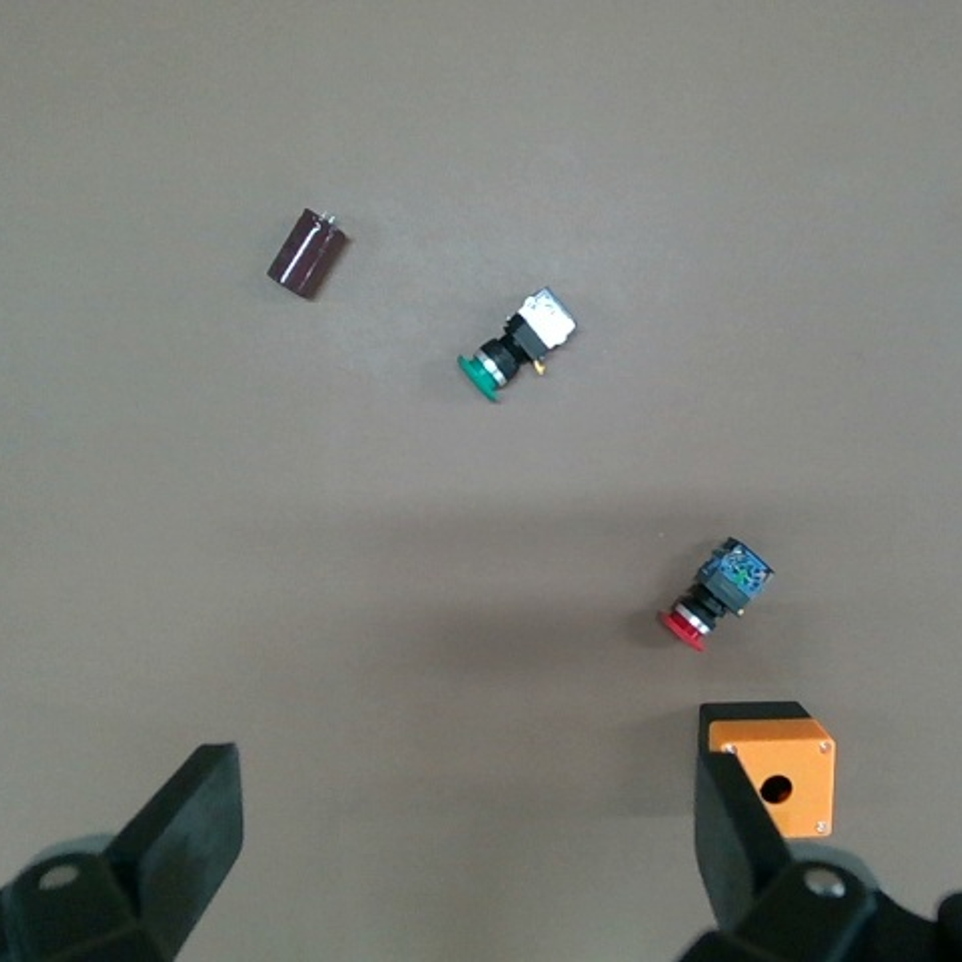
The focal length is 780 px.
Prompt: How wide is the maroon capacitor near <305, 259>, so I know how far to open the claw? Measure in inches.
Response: 1.2 inches

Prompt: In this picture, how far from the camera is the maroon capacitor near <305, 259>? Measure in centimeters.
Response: 50.5 centimeters

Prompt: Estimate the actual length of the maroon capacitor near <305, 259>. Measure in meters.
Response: 0.055 meters

